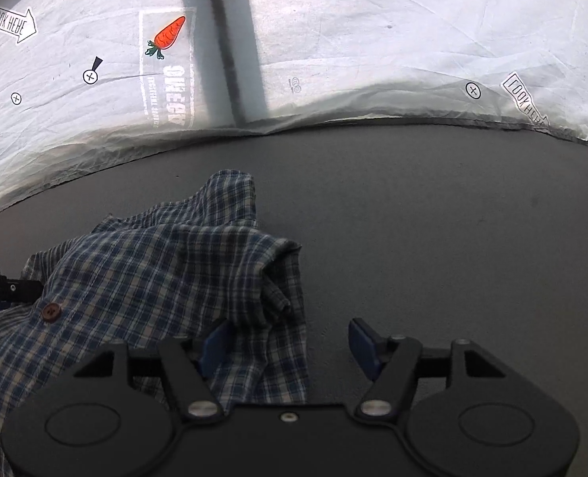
**Question:** At what distance from the camera does the point at (x=168, y=154) appear?
[A] 77cm
[B] 19cm
[C] 9cm
[D] 38cm
**Answer:** [D] 38cm

**Question:** What's the z-distance of the printed sheet at (x=365, y=47) from the camera?
[A] 16cm
[B] 31cm
**Answer:** [B] 31cm

**Question:** What's the range from the camera to the brown button at (x=51, y=313)?
[A] 44cm
[B] 84cm
[C] 12cm
[D] 23cm
**Answer:** [C] 12cm

**Question:** Depth reading at the point at (x=169, y=24)?
[A] 53cm
[B] 28cm
**Answer:** [B] 28cm

**Question:** Distance of the point at (x=381, y=177) from the lens?
[A] 14cm
[B] 28cm
**Answer:** [B] 28cm

